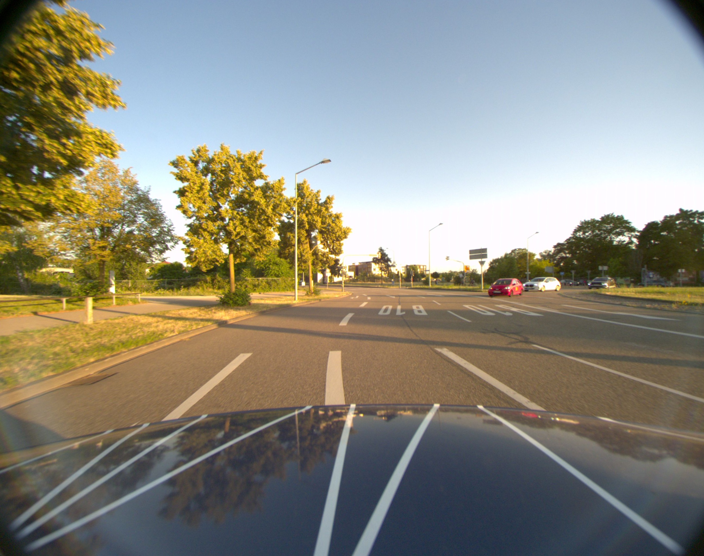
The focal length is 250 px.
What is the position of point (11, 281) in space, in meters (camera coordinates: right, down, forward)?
(-34.51, 0.06, 24.95)

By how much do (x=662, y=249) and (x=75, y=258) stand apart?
8909cm

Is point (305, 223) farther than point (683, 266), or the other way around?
point (683, 266)

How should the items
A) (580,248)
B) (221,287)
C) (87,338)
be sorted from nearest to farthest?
1. (87,338)
2. (221,287)
3. (580,248)

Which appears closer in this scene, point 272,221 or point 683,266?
point 272,221

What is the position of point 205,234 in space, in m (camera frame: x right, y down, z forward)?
(-6.98, -2.18, 11.66)

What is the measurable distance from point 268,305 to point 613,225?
92553 millimetres

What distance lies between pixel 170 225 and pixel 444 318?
747 inches

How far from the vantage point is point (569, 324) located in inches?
320

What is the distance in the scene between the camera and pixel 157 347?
6096mm

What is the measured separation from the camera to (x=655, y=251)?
51.9m

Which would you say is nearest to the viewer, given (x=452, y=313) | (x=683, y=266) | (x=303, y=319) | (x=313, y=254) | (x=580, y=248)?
(x=303, y=319)

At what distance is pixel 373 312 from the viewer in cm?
1197

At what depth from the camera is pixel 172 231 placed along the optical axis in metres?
17.6

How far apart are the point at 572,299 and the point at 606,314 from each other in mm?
7500

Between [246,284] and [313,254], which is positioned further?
[246,284]

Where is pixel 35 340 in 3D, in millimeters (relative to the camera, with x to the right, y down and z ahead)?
(-8744, 1647, 6810)

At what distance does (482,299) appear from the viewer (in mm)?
18084

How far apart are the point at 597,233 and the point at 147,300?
9777cm

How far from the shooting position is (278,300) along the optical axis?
2019cm

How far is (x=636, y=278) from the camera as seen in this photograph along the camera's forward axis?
180ft

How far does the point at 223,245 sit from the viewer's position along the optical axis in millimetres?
13007

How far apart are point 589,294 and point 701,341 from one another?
17650 millimetres
